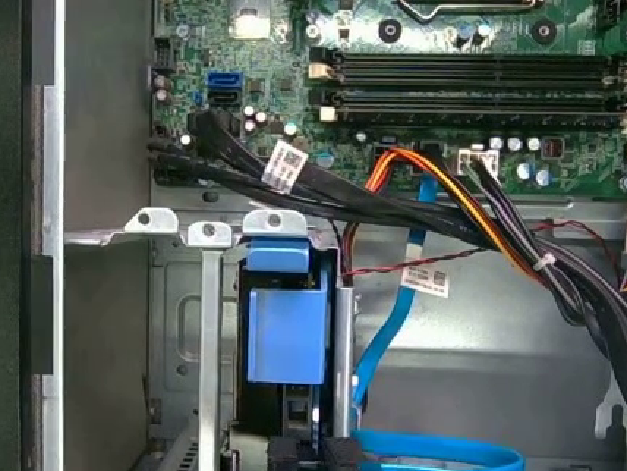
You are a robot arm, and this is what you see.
(1) Distance from camera: which is greater, pixel [438, 414] or pixel [98, 308]?
Solution: Pixel [438, 414]
(2) Distance of pixel [201, 30] from the lens? Report lengths in m. Round it.
Solution: 0.30 metres
(3) What is the distance between the camera and pixel [355, 451]? Report lengths in m. Round it.
Solution: 0.15 metres
(4) If I drew a straight line from pixel [438, 414] to pixel [98, 308], how long would it be? Report lengths in m. Round it.
Solution: 0.19 metres
(5) How far away does pixel [298, 377] sit from the point where this was shot? Report lengths in m. Round it.
Solution: 0.16 metres
